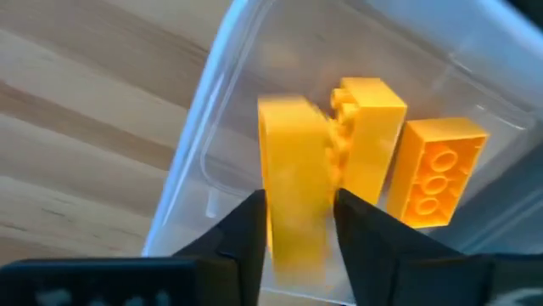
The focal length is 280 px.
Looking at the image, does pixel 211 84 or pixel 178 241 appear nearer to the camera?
pixel 211 84

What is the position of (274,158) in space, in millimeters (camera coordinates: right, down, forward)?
(-1, 1, 97)

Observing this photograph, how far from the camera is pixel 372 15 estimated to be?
0.12m

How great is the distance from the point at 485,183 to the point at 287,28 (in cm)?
16.9

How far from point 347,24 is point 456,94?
74 millimetres

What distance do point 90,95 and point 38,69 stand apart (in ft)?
0.07

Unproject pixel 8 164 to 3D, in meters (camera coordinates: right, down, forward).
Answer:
(-0.152, 0.006, 0.154)

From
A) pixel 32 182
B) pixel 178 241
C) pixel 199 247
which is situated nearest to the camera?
pixel 199 247

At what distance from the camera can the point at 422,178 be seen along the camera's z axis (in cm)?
14.3

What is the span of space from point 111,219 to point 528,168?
0.894ft

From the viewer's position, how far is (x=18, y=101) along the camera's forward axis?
5.26 inches

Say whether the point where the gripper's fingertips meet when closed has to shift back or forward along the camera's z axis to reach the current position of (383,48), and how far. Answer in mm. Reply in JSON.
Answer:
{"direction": "forward", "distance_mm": 18}

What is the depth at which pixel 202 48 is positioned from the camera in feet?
0.41

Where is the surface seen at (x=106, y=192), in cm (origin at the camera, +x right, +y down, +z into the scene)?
(-10.6, 2.4, 17.0)

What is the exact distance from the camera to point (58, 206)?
174mm

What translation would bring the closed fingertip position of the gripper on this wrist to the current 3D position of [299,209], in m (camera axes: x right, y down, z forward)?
(-0.002, 0.002, -0.005)

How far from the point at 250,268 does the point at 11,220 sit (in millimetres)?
196

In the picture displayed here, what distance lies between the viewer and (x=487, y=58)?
0.13 metres

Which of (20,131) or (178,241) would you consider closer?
(20,131)

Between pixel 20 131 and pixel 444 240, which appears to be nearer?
pixel 20 131

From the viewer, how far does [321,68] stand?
0.436ft

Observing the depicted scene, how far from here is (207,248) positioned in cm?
6.2

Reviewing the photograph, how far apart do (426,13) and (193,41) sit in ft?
0.34

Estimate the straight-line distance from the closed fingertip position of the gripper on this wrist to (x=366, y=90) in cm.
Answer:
5.6

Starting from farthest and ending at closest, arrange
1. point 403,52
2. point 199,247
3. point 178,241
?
point 178,241
point 403,52
point 199,247

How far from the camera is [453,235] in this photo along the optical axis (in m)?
0.20

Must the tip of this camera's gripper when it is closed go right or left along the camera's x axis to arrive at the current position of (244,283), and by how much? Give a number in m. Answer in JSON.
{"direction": "left", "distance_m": 0.019}
